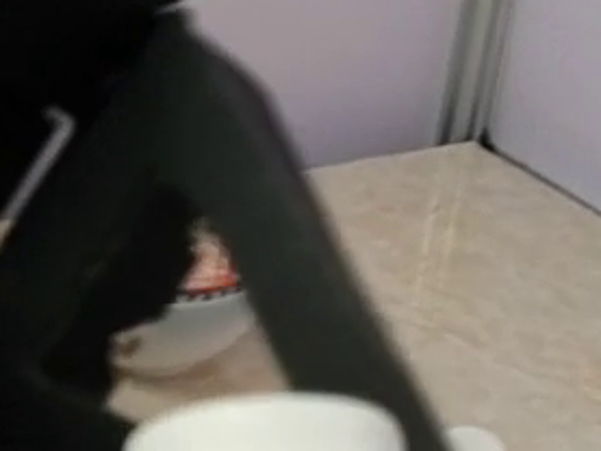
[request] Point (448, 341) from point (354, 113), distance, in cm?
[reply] 31.9
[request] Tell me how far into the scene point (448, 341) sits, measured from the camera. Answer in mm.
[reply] 655
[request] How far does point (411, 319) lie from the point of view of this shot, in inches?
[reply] 26.4
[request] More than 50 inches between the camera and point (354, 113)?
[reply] No.
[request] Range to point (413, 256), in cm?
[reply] 74.3
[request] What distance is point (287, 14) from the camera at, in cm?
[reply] 83.5
